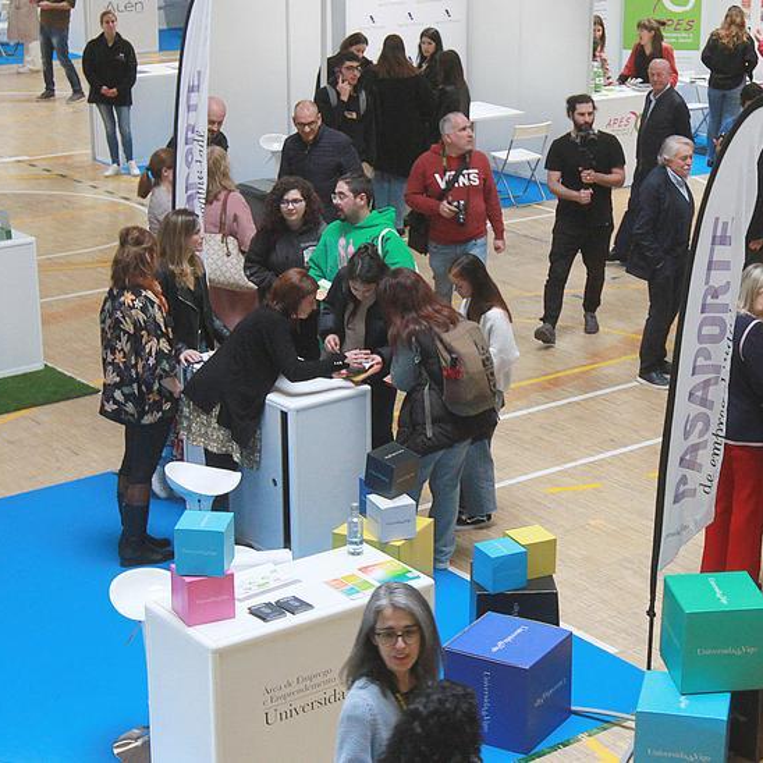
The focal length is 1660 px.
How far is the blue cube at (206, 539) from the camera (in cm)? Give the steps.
Endpoints: (203, 510), (203, 576)
Real size ≈ 20.6 cm
Size in the image = 576 − 510 = 66 px
Distance from the camera = focal length × real size / size in the image = 1660 × 20.6 / 66 = 518.1 cm
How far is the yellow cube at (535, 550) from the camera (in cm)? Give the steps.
Endpoints: (531, 525), (531, 580)
Real size ≈ 21.0 cm
Size in the image = 580 − 525 = 55 px
Distance from the camera = focal length × real size / size in the image = 1660 × 21.0 / 55 = 633.8 cm
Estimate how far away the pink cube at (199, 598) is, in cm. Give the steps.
Endpoints: (170, 598), (236, 598)
Real size ≈ 20.7 cm
Size in the image = 236 − 170 = 66 px
Distance from the camera = focal length × real size / size in the image = 1660 × 20.7 / 66 = 520.6 cm
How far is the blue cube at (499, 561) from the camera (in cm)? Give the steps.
Endpoints: (471, 565), (528, 565)
Real size ≈ 21.3 cm
Size in the image = 528 − 471 = 57 px
Distance from the camera = focal length × real size / size in the image = 1660 × 21.3 / 57 = 620.3 cm
